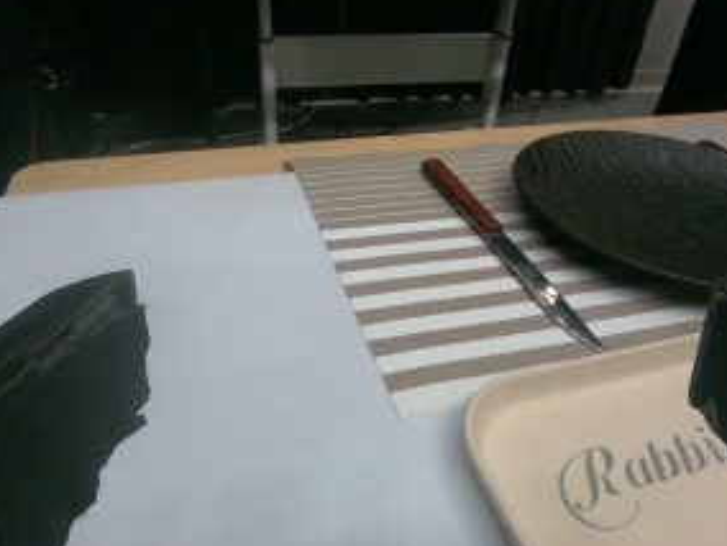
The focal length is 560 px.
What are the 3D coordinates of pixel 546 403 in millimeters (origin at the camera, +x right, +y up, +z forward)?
(79, -56, 239)

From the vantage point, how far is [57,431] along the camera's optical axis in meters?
0.070

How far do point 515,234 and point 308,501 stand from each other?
21.7 centimetres

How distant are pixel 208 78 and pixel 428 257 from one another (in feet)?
4.692

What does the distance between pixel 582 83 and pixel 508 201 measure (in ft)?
7.943

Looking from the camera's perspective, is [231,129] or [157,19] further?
[231,129]

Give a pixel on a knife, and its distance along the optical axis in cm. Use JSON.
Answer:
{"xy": [508, 252], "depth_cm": 33.2}

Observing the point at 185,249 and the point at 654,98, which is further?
the point at 654,98

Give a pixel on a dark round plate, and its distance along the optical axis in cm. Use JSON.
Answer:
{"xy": [679, 203], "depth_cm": 38.3}

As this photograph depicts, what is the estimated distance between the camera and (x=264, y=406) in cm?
23.5

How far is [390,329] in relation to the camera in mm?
278

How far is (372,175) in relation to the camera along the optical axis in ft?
1.361

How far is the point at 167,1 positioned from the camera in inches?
58.56

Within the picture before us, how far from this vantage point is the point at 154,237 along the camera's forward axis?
1.095 ft

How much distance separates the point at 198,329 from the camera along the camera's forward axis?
0.891 feet

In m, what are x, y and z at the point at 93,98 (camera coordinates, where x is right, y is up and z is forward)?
(-0.897, 0.578, 1.844)

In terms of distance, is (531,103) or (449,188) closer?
(449,188)

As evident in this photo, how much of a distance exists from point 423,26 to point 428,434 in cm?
203.1

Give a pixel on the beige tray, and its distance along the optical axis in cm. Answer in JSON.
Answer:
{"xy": [620, 480], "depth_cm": 21.1}

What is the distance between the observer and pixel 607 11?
2.315 meters
